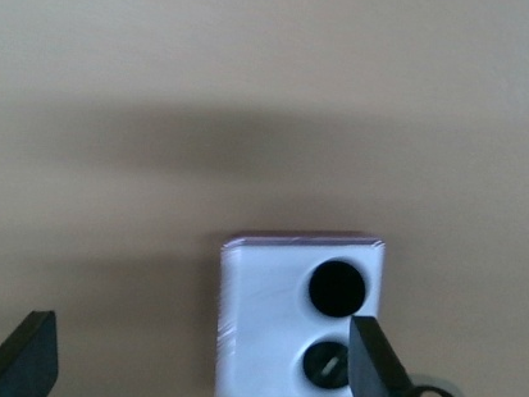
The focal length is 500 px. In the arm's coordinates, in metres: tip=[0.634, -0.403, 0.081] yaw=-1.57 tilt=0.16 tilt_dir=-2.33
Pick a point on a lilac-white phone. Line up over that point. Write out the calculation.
Lilac-white phone: pixel (300, 318)
Where the gripper would land: (195, 232)
Gap right in the picture ≈ 0.046 m
Gap up in the picture ≈ -0.034 m
Picture right, in the arm's axes = (cos(yaw), sin(yaw)) = (cos(-1.57), sin(-1.57)) = (0.001, -1.000)
Picture up, in the arm's axes = (-sin(yaw), cos(yaw)) = (1.000, 0.001)
Move = gap right * picture right + gap up * picture up = 0.046 * (0.001, -1.000) + (-0.034) * (1.000, 0.001) = (-0.034, -0.046) m
Target = tip + move = (0.634, -0.403) + (-0.034, -0.046) = (0.600, -0.449) m
Distance to move = sqrt((-0.034)^2 + (-0.046)^2) = 0.057 m
Lined up before the move (within 0.02 m)? 0.057 >= 0.02, so no
